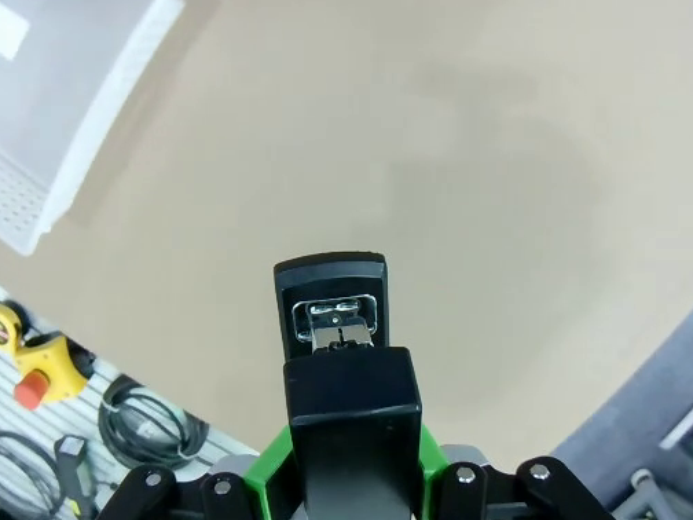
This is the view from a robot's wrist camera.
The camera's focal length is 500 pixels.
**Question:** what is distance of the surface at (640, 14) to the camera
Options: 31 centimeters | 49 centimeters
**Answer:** 31 centimeters

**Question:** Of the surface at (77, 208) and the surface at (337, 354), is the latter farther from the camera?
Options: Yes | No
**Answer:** No

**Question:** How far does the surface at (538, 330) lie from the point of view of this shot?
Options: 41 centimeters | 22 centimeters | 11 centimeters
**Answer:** 41 centimeters

